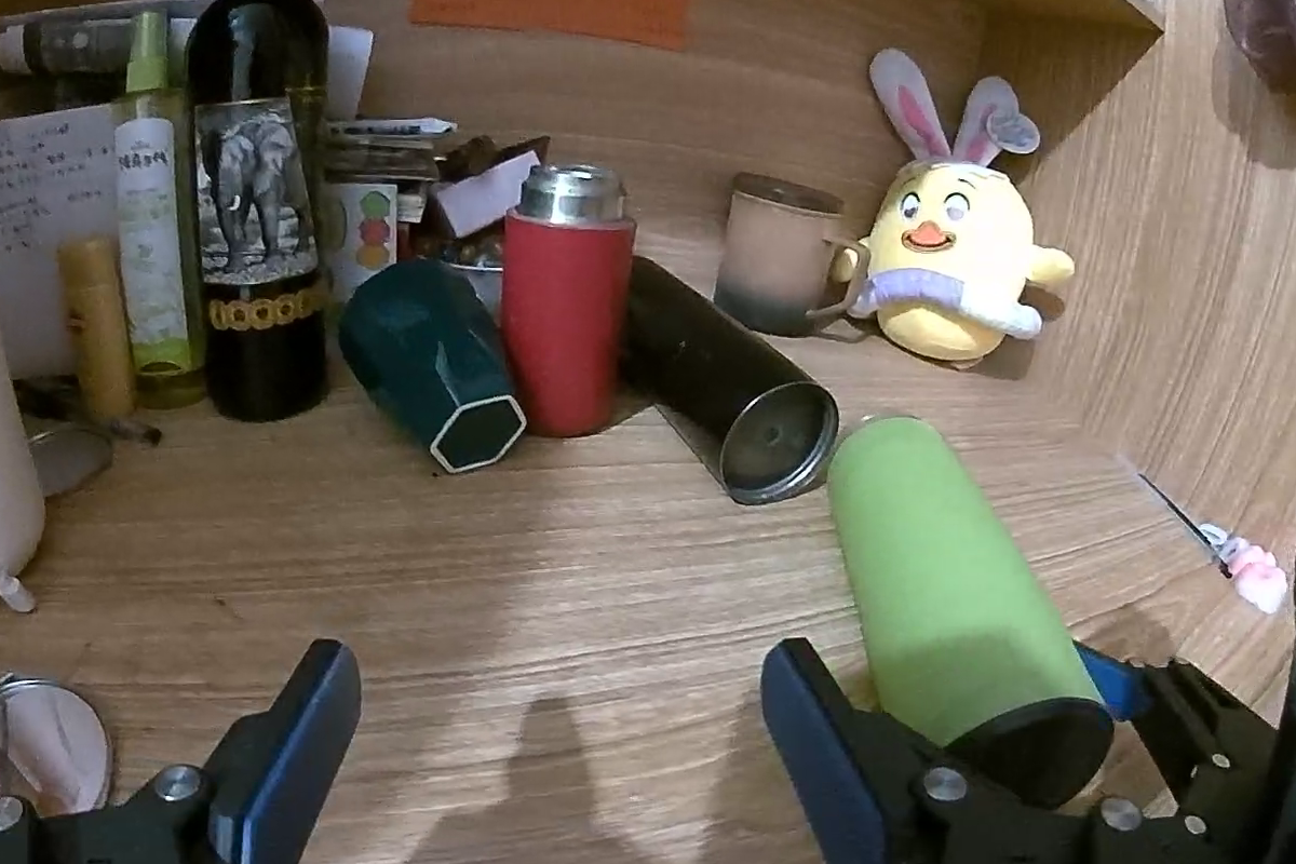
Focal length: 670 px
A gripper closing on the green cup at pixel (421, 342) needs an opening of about 2.4 inches.
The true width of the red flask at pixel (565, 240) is 2.2 inches.
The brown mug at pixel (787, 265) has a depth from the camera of 17.8 inches.
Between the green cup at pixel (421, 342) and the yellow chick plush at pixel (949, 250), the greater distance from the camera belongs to the yellow chick plush.
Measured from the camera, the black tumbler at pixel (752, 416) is 10.4 inches away.
